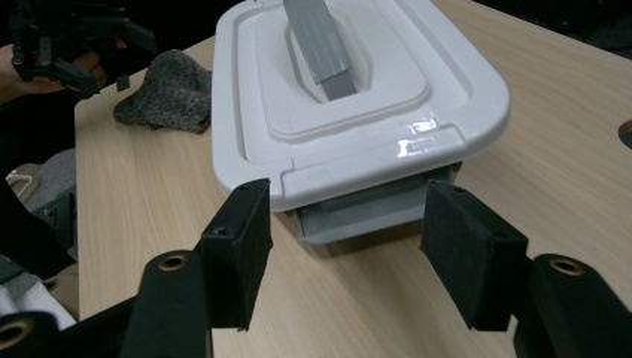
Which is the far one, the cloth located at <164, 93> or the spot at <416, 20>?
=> cloth located at <164, 93>
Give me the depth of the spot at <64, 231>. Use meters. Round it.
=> 1.27
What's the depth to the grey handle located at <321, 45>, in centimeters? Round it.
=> 22
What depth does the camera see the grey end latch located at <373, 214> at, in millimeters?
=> 175
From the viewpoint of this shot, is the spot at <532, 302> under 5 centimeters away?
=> no
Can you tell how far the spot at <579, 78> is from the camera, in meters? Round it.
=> 0.34
